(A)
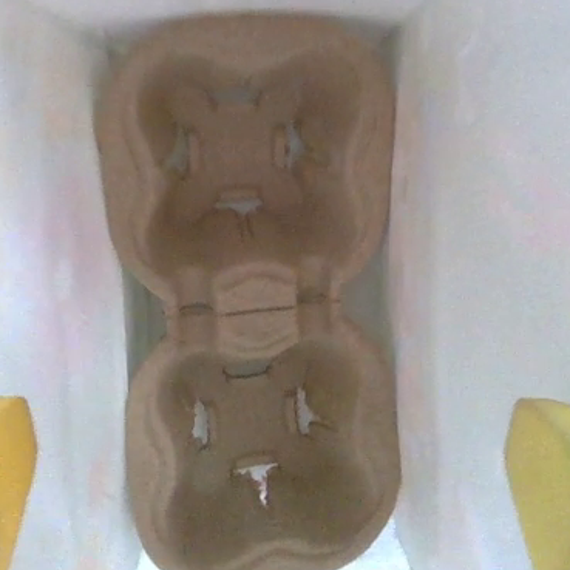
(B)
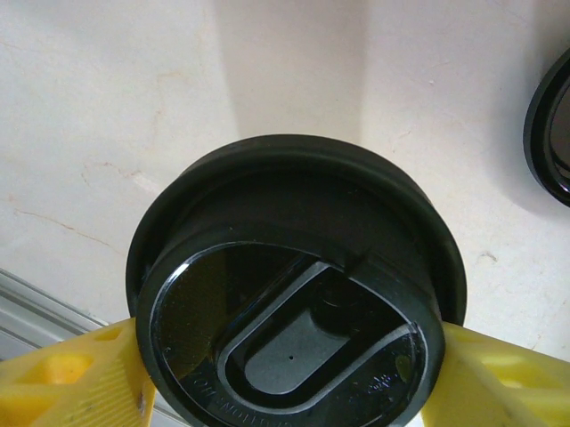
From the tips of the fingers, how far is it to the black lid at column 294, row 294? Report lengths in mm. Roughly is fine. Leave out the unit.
20
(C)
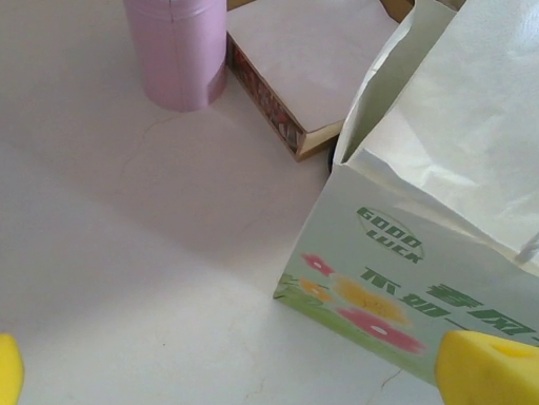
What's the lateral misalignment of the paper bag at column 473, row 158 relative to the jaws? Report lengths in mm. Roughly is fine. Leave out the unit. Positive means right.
+103
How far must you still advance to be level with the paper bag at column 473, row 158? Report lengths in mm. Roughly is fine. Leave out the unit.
94
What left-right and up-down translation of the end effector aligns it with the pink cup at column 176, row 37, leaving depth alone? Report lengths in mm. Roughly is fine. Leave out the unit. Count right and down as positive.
[-46, -41]
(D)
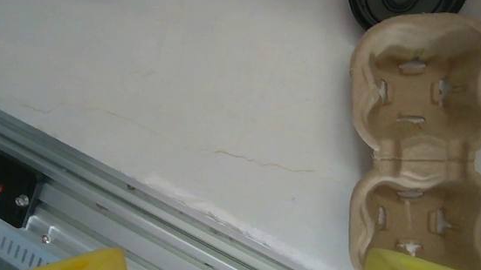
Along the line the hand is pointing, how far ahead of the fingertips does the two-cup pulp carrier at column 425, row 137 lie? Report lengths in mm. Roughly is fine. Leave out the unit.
164
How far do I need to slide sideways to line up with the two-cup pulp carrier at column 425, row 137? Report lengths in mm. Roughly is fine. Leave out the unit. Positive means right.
+136
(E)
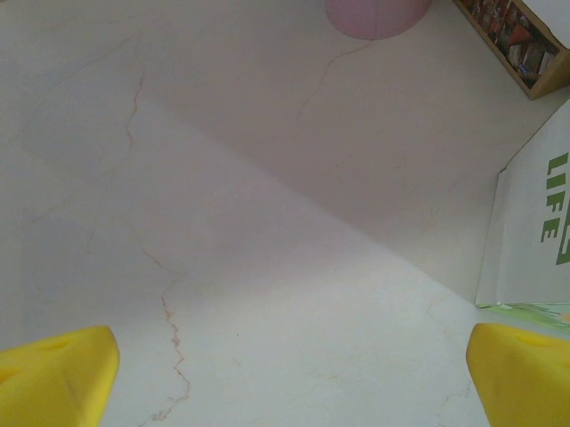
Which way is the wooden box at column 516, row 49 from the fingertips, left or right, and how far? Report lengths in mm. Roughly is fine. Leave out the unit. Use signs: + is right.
+183
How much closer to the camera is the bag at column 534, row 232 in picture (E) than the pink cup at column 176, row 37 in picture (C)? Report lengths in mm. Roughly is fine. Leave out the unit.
213
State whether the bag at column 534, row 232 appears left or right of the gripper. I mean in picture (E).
right
